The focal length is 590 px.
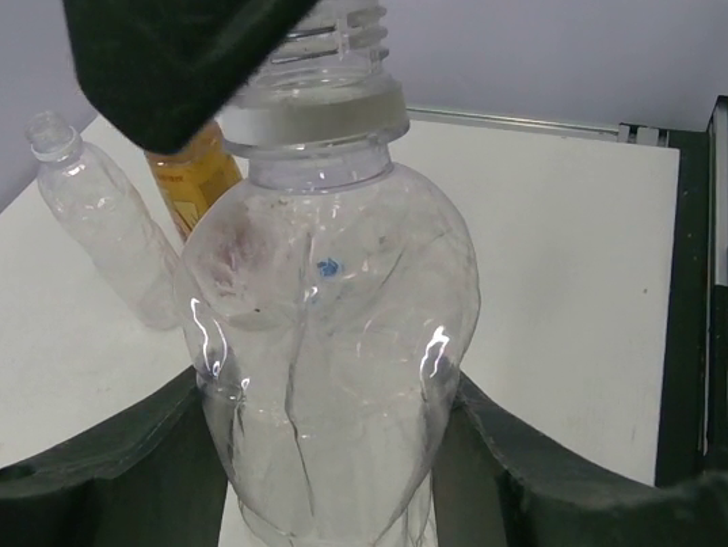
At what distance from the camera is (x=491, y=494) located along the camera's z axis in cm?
7.3

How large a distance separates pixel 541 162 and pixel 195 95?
593 mm

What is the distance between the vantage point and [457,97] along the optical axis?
2.397 feet

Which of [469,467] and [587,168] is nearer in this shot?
[469,467]

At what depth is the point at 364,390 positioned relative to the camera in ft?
0.328

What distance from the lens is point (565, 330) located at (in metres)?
0.475

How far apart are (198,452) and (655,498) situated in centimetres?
8.3

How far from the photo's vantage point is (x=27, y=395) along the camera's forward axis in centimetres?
49.5

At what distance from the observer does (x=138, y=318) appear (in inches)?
20.49

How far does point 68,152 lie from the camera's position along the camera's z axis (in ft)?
1.283

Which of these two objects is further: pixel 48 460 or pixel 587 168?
pixel 587 168

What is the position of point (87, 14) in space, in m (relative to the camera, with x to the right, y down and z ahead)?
(-0.028, -0.026, 0.060)

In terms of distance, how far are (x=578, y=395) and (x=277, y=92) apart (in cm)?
40.7

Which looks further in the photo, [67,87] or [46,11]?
[67,87]

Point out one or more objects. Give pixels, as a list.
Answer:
- clear bottle [330,333]

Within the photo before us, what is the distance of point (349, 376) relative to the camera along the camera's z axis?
9.9 cm

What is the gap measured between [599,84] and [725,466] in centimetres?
43.3

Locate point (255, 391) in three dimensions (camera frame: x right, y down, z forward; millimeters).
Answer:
(-19, 21, 101)
